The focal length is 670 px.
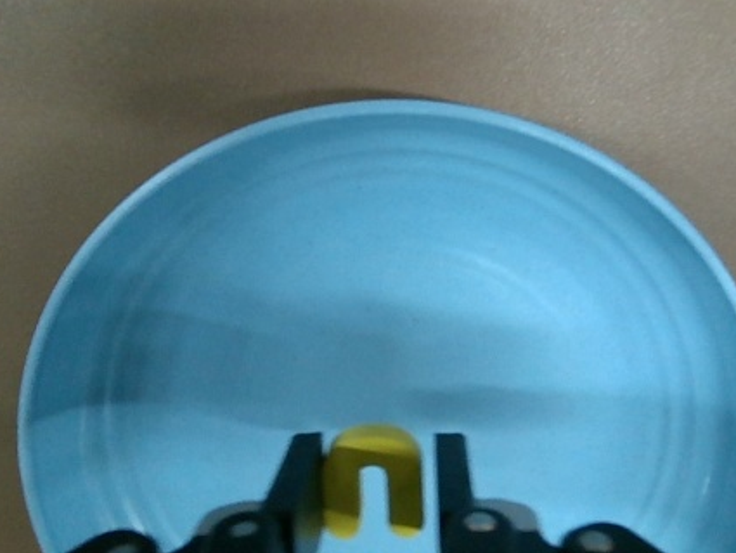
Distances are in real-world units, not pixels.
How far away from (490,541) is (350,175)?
9.3 centimetres

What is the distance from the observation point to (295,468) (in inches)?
5.78

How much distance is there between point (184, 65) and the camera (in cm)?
17.5

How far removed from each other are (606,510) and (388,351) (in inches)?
3.22

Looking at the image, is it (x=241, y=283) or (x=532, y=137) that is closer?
(x=532, y=137)

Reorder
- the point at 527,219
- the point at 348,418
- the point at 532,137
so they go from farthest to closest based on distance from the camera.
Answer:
the point at 348,418 → the point at 527,219 → the point at 532,137

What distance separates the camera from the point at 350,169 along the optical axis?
0.555 ft

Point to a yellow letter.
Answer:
(373,448)

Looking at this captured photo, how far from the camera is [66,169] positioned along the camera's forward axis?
0.609 feet

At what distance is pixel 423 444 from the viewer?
0.198 meters

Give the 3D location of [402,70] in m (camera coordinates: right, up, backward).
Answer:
(0.009, 0.054, -0.171)

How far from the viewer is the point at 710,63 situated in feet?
0.540

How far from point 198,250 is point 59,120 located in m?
0.051

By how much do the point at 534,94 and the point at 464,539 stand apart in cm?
11.1

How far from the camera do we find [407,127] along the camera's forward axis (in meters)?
0.156

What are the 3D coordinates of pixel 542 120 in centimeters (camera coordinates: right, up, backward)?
(4.7, 4.1, -17.3)

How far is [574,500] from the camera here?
0.655 feet

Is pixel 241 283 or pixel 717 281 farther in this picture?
pixel 241 283
